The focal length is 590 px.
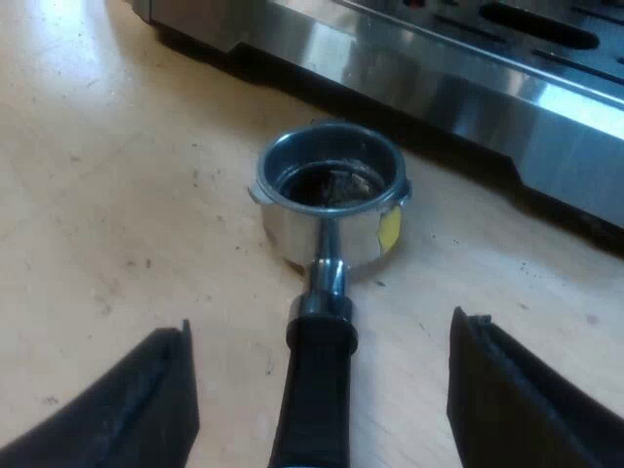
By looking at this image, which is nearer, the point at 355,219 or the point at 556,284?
the point at 355,219

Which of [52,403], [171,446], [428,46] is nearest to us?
[171,446]

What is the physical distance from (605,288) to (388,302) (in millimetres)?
90

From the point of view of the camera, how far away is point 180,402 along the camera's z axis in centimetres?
10.8

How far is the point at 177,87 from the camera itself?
329 millimetres

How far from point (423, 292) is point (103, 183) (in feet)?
0.508

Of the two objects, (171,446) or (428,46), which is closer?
(171,446)

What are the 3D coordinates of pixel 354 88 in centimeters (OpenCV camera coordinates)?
(1.6, -7.5, 28.6)

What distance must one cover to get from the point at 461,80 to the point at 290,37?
0.089 meters

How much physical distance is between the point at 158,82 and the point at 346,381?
21.7 cm

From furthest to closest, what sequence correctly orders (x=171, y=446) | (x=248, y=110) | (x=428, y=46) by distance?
(x=248, y=110) → (x=428, y=46) → (x=171, y=446)

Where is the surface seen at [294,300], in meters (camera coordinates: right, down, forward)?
(-0.009, 0.020, 0.216)

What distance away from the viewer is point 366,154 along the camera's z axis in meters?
0.252

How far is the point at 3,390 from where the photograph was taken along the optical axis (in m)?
0.211

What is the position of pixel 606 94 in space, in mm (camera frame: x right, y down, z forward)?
(112, -59, 236)

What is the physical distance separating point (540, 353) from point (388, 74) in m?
0.138

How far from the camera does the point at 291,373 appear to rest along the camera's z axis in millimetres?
191

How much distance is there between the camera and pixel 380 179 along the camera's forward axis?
248 mm

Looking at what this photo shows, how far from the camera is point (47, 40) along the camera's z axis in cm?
35.5

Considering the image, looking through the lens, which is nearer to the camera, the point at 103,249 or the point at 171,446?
the point at 171,446

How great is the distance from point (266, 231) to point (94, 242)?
0.250 feet

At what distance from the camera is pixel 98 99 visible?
1.048 feet

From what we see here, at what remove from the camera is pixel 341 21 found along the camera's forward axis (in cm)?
27.7
